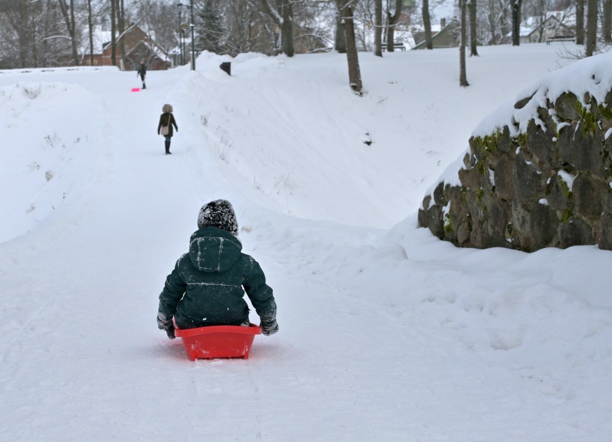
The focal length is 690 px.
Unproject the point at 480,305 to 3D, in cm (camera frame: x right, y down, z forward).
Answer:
(156, 75, 620)

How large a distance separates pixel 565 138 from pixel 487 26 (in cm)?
7220

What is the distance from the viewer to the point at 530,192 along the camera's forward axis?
7059 millimetres

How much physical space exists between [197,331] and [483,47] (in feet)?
143

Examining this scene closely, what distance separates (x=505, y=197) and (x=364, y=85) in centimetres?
2690

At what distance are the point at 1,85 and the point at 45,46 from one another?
103 ft

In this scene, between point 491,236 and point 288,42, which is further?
point 288,42

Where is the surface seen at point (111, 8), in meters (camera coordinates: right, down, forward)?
(-13.48, -14.68, 47.94)

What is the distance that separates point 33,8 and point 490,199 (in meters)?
57.1

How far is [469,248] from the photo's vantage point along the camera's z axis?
8.36 meters

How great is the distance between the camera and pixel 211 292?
5082 millimetres

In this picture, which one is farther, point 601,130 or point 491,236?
point 491,236

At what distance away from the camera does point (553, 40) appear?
4797 cm

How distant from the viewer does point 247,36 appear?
61.9 meters

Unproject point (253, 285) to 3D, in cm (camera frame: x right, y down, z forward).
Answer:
(-39, 48, 511)

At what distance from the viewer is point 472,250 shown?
814 centimetres

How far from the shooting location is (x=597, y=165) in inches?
239

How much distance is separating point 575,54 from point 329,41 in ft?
76.4

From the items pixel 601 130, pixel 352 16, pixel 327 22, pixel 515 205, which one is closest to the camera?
pixel 601 130

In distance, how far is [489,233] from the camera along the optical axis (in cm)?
798

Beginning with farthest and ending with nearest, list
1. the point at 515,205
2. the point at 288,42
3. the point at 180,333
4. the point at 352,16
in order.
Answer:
the point at 288,42
the point at 352,16
the point at 515,205
the point at 180,333

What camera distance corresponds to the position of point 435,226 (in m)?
9.50

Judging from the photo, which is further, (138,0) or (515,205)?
(138,0)
